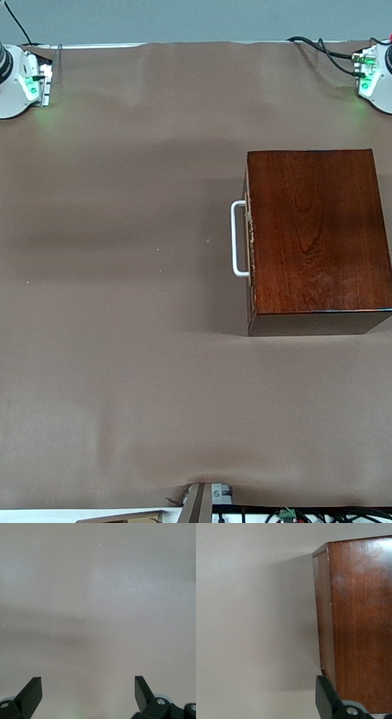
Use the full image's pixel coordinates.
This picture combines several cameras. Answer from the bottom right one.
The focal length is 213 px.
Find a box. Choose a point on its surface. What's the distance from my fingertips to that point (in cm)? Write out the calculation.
Where the fingertips would meet: pixel (253, 686), depth: about 16.4 cm
Box: pixel (385, 621), depth: about 38.7 cm
Forward = object depth - fingertip depth = 38.7 - 16.4 = 22.3 cm
Right of the fingertips: about 22.9 cm
Down from the fingertips: about -3.5 cm
Straight-line distance = sqrt(forward^2 + right^2 + down^2) = sqrt(22.3^2 + 22.9^2 + (-3.5)^2) = 32.2 cm
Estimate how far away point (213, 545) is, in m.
0.600
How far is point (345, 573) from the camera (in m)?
0.381
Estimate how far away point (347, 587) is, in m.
0.384
